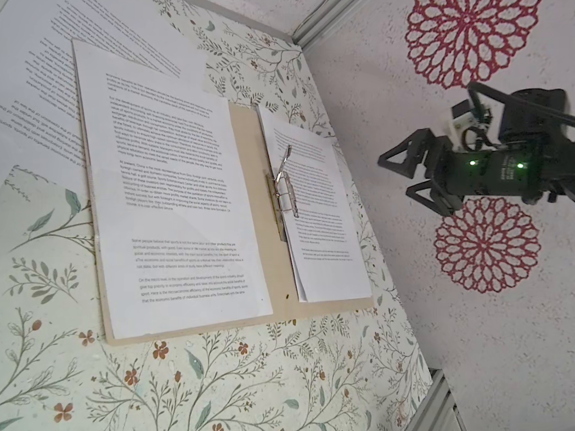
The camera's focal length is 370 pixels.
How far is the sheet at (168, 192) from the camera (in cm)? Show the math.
Physical size ≈ 29.7 cm
Edges: (148, 68), (191, 326)
Apparent size = sqrt((191 - 148)^2 + (326 - 68)^2) = 262 px
Distance = focal length * physical size / apparent size = 370 * 29.7 / 262 = 41.9 cm
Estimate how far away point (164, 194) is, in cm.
40.6
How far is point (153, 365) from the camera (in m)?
0.339
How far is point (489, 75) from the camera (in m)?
0.643
